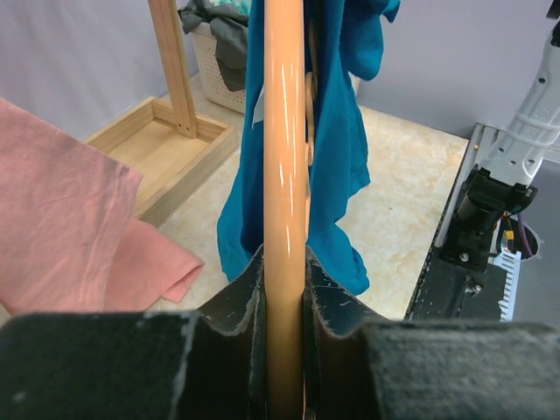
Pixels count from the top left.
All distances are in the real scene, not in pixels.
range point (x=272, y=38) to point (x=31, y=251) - 25.6 cm
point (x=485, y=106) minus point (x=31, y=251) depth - 50.7 cm
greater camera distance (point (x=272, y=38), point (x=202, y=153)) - point (x=202, y=153)
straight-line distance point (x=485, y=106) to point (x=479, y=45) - 13.6 cm
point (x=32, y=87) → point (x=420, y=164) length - 76.5 cm
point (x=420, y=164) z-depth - 70.1 cm
